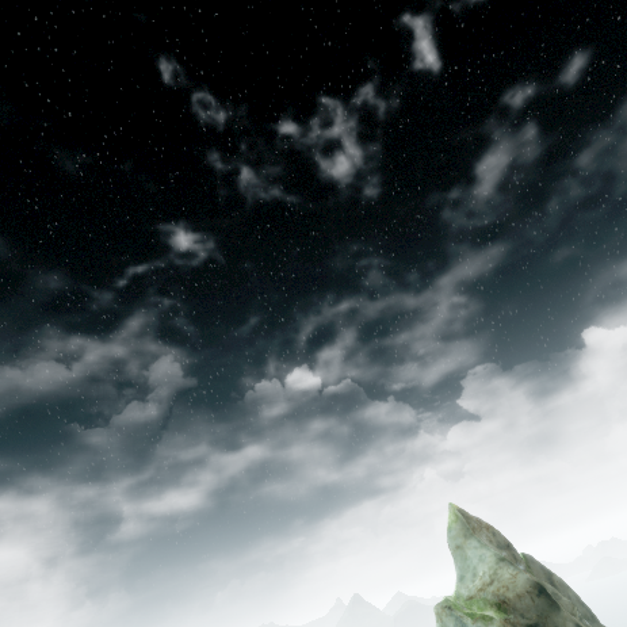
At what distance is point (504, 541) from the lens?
38860 mm

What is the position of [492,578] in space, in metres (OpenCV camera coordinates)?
(14.35, 22.38, 33.82)

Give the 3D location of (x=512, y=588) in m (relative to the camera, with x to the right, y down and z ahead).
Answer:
(15.50, 22.46, 32.76)

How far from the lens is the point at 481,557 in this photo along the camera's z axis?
35.6 meters

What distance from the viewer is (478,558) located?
35.7 meters

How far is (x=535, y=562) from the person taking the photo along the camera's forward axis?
43823 mm

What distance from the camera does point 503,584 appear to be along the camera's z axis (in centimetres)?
3320

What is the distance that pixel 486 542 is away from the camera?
37585mm

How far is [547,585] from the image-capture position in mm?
36570

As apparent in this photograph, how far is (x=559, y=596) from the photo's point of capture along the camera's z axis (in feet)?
117

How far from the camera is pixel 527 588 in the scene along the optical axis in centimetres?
3234

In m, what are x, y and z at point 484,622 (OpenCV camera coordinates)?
(12.98, 24.47, 32.07)
